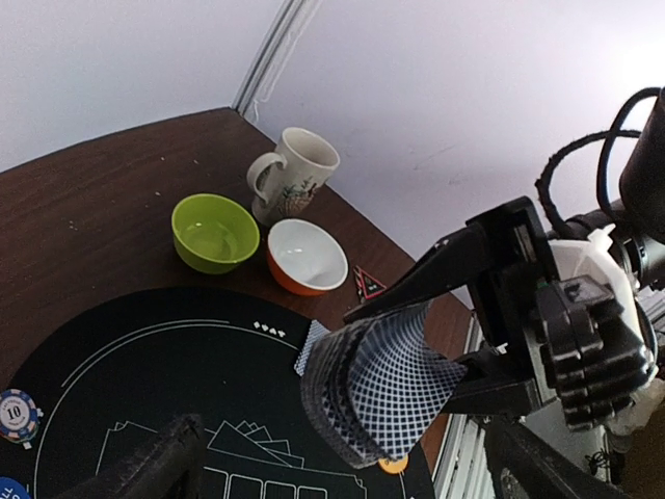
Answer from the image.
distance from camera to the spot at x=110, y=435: 238 mm
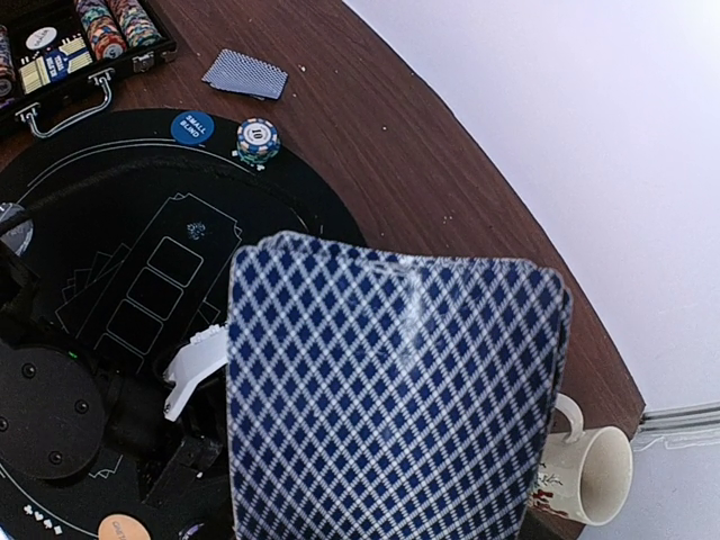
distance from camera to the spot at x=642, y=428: 499 mm
